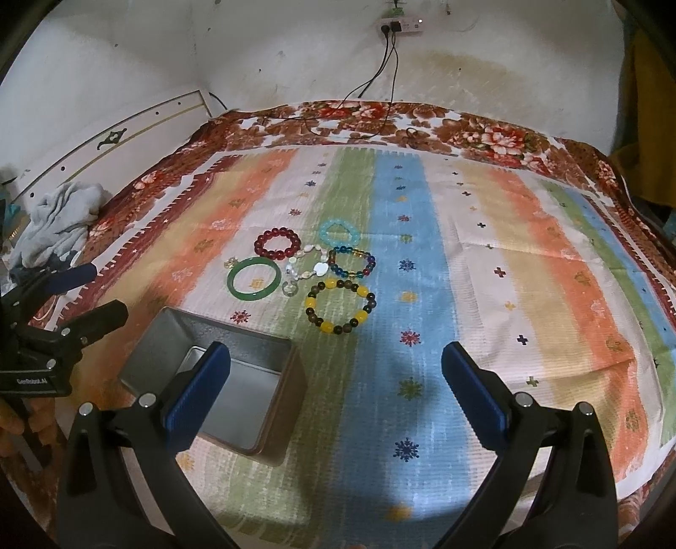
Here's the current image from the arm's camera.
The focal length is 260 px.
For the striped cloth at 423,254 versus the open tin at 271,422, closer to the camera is the open tin.
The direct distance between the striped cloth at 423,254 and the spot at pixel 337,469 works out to 29.6cm.
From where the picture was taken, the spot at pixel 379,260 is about 35.4cm away.
